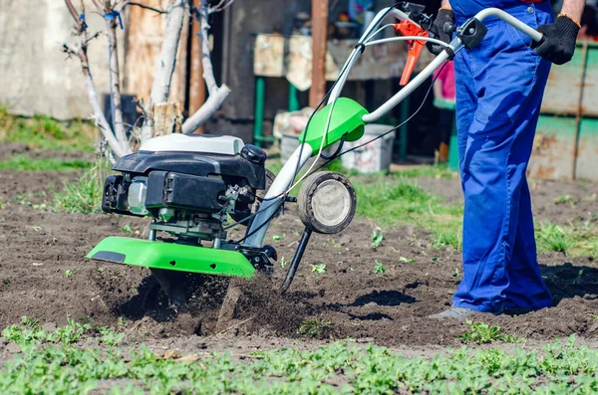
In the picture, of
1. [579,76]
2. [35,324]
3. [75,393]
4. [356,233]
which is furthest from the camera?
[579,76]

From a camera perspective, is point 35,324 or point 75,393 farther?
point 35,324

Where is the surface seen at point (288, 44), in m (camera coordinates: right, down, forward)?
(-0.10, -1.53, 18.67)

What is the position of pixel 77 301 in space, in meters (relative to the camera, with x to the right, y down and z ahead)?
(-0.97, 0.46, 8.18)

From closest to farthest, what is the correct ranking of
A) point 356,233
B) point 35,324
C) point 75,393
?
point 75,393 < point 35,324 < point 356,233

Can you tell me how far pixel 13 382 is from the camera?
235 inches

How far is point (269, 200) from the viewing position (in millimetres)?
7880

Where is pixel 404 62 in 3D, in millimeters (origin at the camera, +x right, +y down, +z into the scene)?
(1108, -1429, 19753)

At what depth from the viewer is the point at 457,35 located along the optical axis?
7956mm

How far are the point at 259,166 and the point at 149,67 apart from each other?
11.0 meters

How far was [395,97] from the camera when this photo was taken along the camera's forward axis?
7.91 meters

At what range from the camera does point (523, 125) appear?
8460 mm

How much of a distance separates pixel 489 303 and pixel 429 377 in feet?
7.12

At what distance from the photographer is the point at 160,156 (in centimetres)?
730

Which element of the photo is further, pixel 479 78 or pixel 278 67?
pixel 278 67

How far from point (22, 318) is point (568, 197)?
27.9 feet

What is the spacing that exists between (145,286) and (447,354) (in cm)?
159

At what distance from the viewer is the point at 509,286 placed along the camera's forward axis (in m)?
8.95

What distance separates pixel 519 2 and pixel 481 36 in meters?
0.67

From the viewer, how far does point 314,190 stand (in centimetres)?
765

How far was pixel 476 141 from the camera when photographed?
8536 mm

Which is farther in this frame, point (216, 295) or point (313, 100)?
point (313, 100)

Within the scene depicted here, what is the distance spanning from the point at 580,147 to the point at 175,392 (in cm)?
1220
